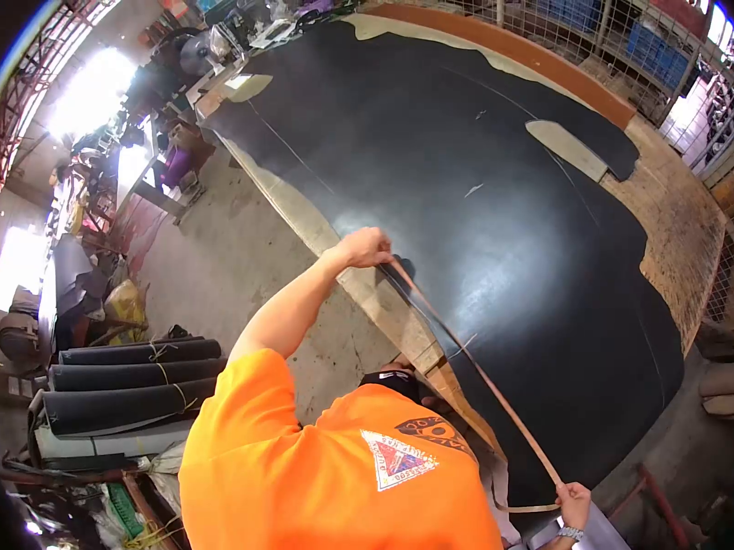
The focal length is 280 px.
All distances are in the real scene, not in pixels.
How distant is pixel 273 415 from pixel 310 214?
61.4 centimetres

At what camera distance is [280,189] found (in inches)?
31.78

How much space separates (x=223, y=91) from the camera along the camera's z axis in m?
1.175

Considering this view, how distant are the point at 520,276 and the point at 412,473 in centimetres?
51.0

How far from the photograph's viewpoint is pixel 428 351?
580 mm

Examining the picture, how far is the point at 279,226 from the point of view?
177.3 centimetres

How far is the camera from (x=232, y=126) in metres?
0.997

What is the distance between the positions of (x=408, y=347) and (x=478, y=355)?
6.18 inches

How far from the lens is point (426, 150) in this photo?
0.689 m

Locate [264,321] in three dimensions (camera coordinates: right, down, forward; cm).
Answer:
(-14.5, 6.5, 37.5)

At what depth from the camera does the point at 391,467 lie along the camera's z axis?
0.645ft

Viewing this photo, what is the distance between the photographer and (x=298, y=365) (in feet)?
5.070

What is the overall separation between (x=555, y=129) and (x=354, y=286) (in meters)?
0.745

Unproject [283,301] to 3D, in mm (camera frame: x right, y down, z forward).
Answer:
(-122, 37, 395)

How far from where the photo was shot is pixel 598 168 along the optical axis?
1.825ft

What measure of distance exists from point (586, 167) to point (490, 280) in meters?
0.466

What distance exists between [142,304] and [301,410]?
6.651ft

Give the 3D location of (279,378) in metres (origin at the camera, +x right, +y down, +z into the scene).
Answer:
(-0.098, 0.114, 0.289)
